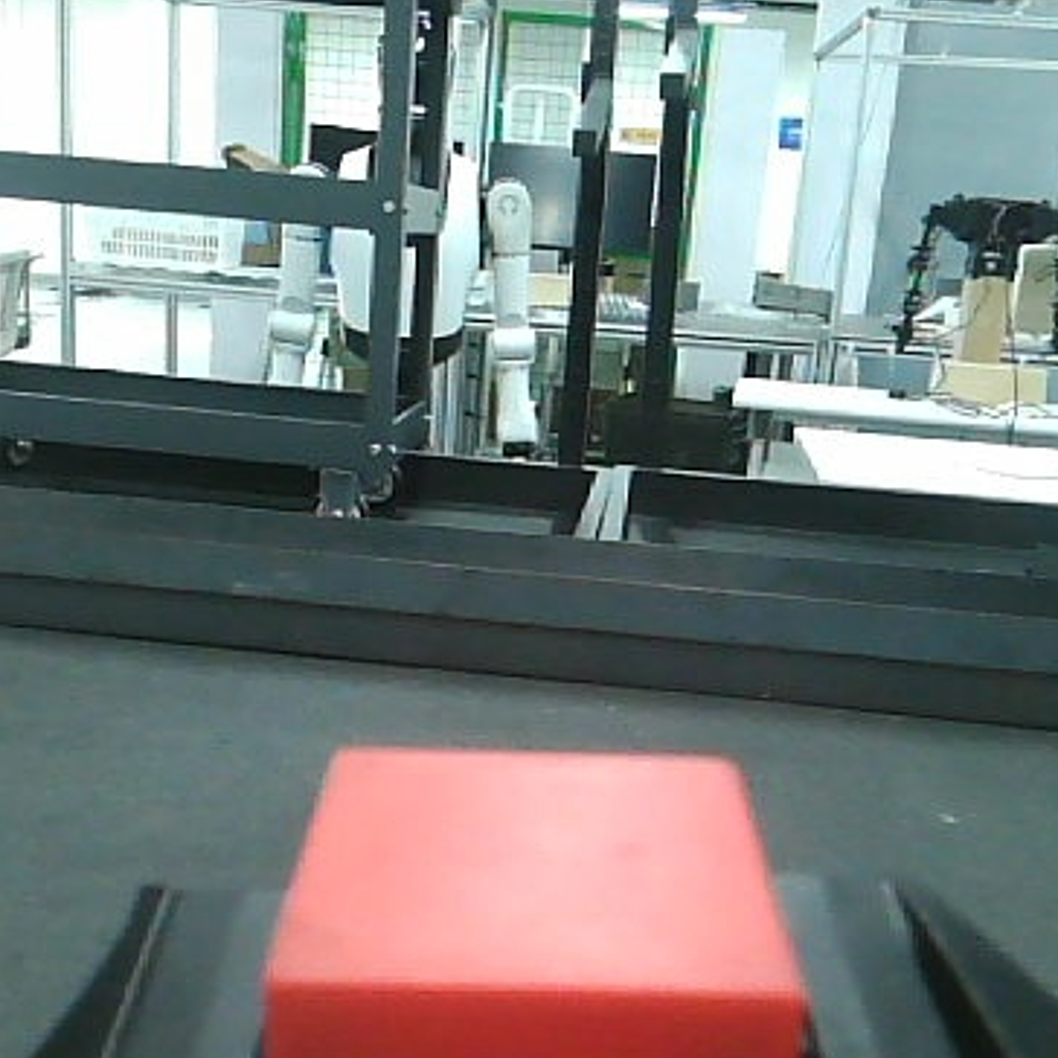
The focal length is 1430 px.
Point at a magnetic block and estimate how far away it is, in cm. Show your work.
Position in the image: (542, 1012)
Edges: (265, 1040), (800, 1040)
Size in pixels = 800 − 265 = 535 px
Real size ≈ 3.1 cm
Distance = focal length × real size ÷ size in pixels = 1430 × 3.1 ÷ 535 = 8.3 cm
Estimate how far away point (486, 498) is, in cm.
180.5
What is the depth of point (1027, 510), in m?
1.792
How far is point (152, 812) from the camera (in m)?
0.764
